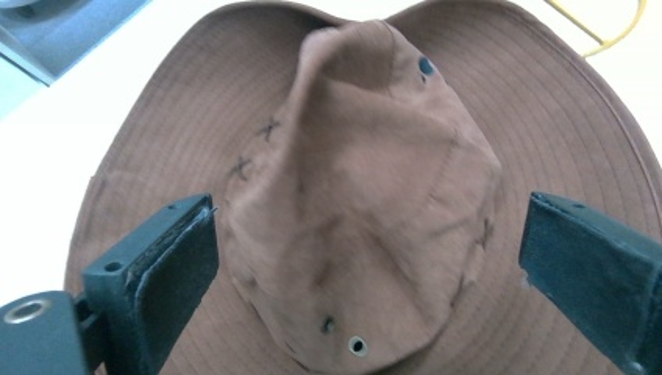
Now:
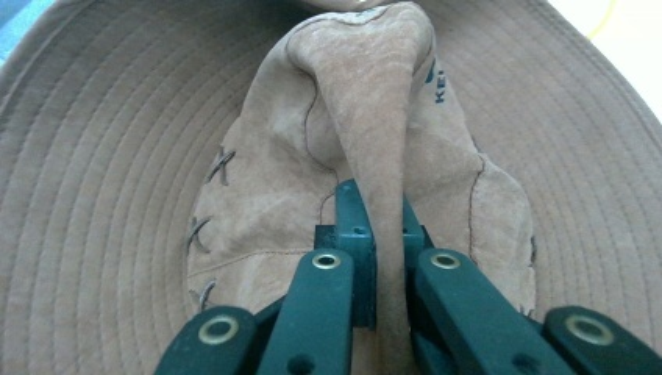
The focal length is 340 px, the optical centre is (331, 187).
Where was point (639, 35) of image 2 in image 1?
out of view
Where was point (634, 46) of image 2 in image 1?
out of view
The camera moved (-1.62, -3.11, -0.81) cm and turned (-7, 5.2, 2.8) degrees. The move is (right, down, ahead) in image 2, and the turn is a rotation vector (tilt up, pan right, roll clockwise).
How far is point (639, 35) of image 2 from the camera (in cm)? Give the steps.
Same point in image 1: out of view, so can't triangulate
Estimated depth ≈ 26.6 cm
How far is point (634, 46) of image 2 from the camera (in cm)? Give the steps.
Same point in image 1: out of view, so can't triangulate
Estimated depth ≈ 26.4 cm
